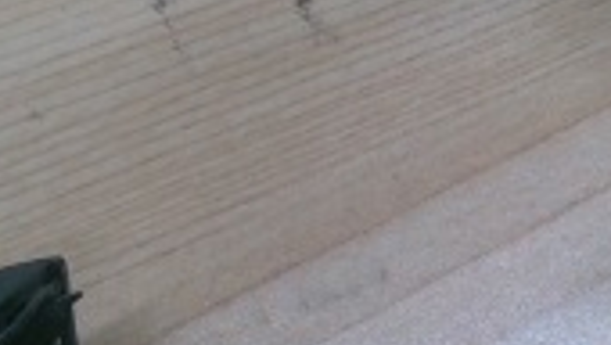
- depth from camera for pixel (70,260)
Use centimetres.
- From where the picture was taken, pixel (70,260) is about 11.1 centimetres away.
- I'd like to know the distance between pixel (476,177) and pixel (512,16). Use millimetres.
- The distance separating pixel (476,177) and pixel (512,16) is roughly 32 millimetres.
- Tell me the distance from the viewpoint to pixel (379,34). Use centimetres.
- Along the camera's viewing axis, pixel (379,34) is 12.8 centimetres out.
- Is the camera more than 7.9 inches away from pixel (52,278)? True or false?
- False.
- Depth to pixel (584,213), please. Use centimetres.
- Pixel (584,213) has a depth from the camera of 10.7 centimetres.
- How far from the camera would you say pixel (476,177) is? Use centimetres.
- The range from the camera to pixel (476,177) is 11.2 centimetres.
